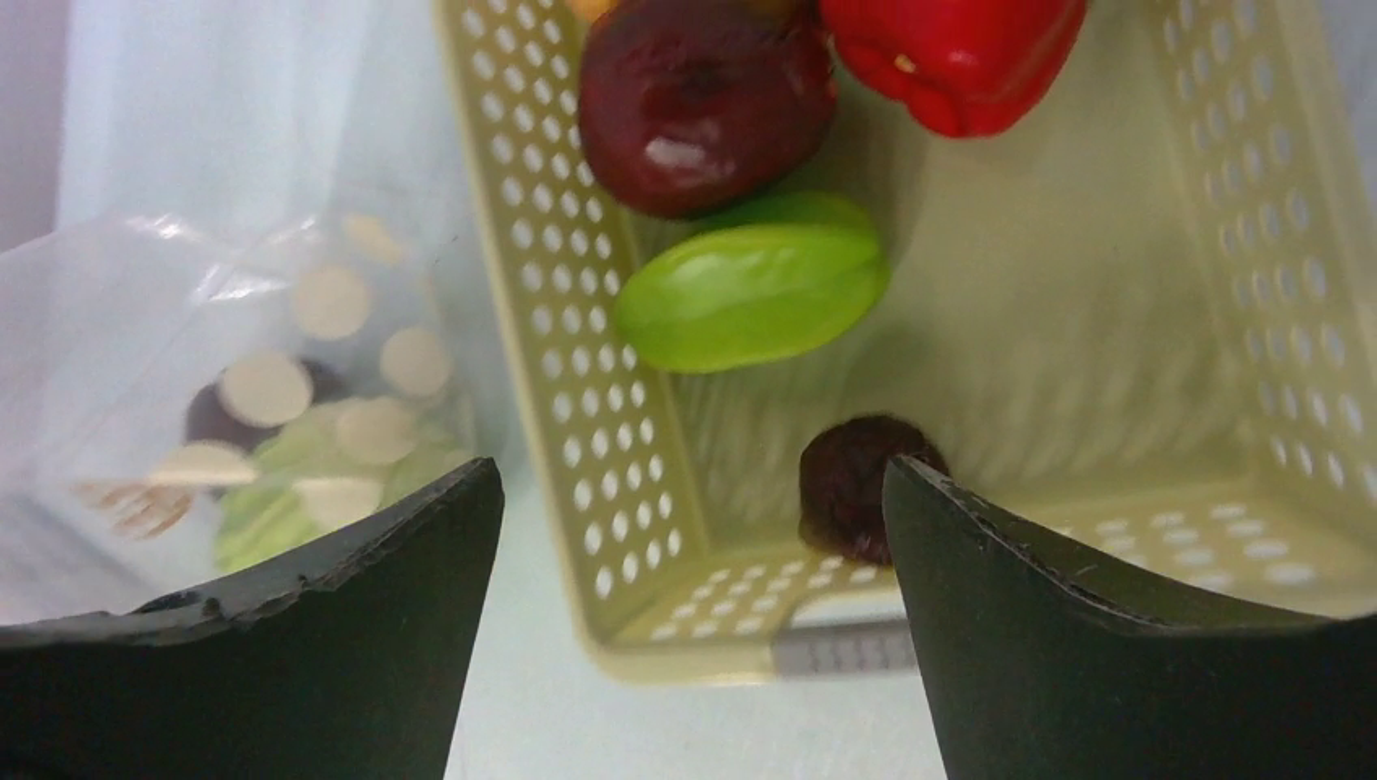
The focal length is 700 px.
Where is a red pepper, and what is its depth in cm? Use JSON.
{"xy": [963, 57], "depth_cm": 18.0}
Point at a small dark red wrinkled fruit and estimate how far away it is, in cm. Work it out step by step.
Pixel: (843, 462)
Opposite edges: (820, 548), (904, 420)
Size in the image = sqrt((904 - 820)**2 + (548 - 420)**2) = 153 px
True size ~ 5.1 cm
Distance from the camera = focal length * true size / size in the image = 700 * 5.1 / 153 = 23.3 cm
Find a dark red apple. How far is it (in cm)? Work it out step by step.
Pixel: (705, 73)
Opposite edges: (578, 108), (833, 108)
Size in the image = 833 - 578 = 255 px
True size ~ 8.0 cm
Distance from the camera = focal length * true size / size in the image = 700 * 8.0 / 255 = 22.0 cm
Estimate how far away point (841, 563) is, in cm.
24.3
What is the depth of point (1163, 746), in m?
0.063
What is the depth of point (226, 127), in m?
0.397
